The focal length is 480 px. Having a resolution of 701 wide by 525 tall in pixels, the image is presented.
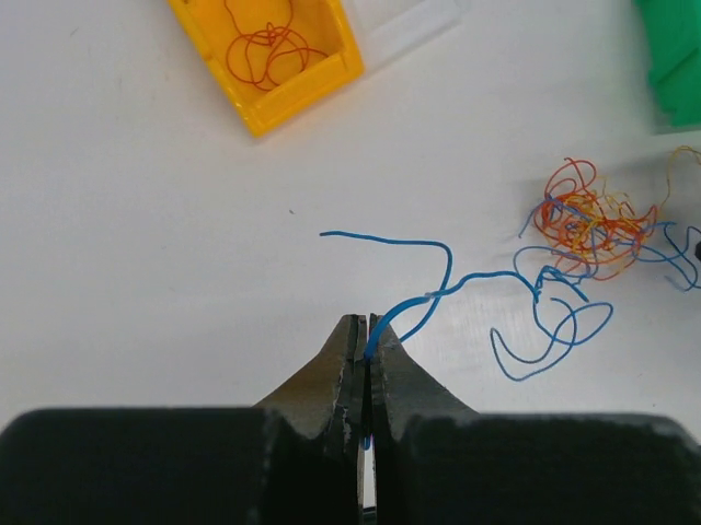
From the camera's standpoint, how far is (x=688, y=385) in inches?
16.16

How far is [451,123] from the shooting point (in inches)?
18.24

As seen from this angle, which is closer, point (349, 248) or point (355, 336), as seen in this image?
point (355, 336)

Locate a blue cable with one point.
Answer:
(500, 273)

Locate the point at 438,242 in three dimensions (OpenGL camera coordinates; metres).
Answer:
(0.083, 0.019, -0.446)

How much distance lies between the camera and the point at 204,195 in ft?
1.533

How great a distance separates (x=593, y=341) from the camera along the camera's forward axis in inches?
16.63

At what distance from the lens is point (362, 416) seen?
0.302ft

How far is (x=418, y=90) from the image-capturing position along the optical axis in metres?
0.471

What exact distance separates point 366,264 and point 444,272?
7.4 cm

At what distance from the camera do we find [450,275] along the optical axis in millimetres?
441

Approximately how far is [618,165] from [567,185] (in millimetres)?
55

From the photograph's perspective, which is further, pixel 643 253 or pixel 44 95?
pixel 44 95

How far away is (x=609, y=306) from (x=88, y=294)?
49.7 centimetres

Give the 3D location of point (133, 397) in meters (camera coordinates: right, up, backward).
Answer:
(-0.204, -0.127, -0.445)

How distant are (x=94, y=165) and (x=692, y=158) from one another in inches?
23.34

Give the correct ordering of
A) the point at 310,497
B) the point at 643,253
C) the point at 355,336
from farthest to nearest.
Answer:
the point at 643,253, the point at 355,336, the point at 310,497

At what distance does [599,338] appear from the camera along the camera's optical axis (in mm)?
422
